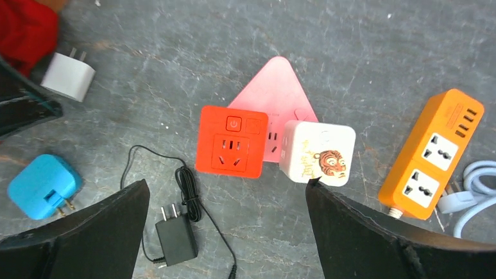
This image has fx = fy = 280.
Carrying the black plug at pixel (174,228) to the white charger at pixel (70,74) means a horizontal move to the left in the frame.
With the pink triangular socket at pixel (272,95) as the reference, the black plug lies to the left in the picture.
The answer for where the black plug is vertically in the image relative to the red cube socket at pixel (232,127) is down.
In this shot, the vertical image direction of the white charger with respect to the black plug is up.
In the image, the white charger is, relative to the red cube socket at pixel (232,127), on the left.
